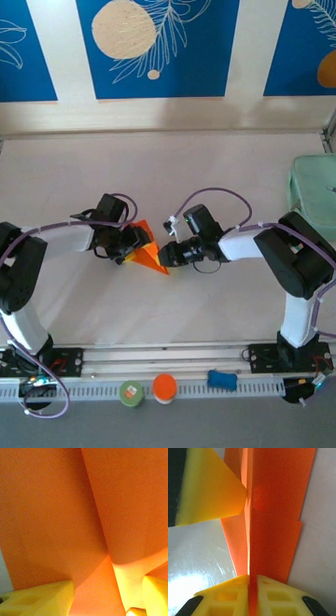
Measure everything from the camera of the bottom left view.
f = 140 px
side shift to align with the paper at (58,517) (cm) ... 2.4 to the left
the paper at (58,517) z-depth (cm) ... 7.4
